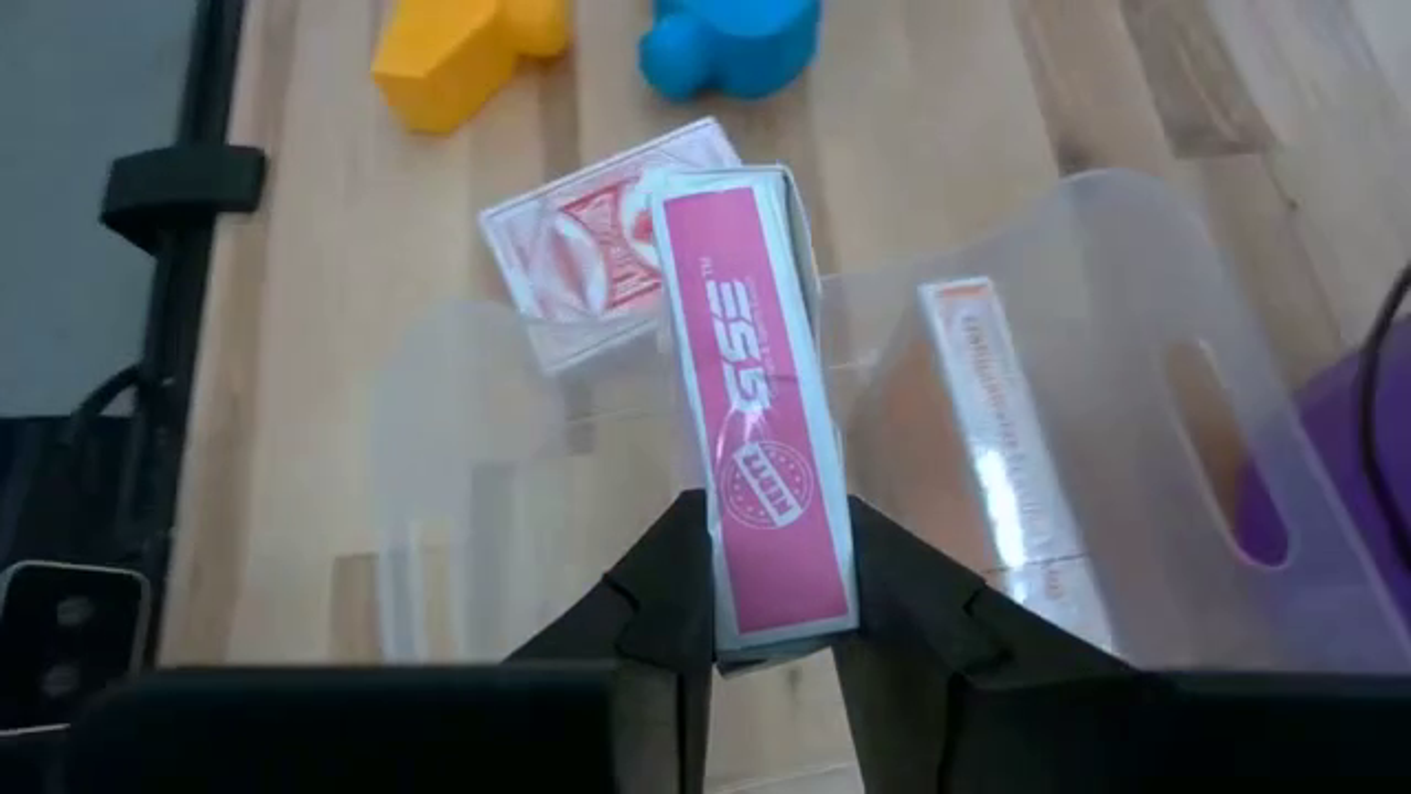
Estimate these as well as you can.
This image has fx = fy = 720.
**Quick question, how long is the pink card box, in cm?**
6.6 centimetres

**need width of the pink card box
Answer in cm.**
1.7 centimetres

**Depth reading at the pink card box, in cm?**
8.9 centimetres

**What's the camera's distance to the red-and-white card pack, in cm?**
24.3 centimetres

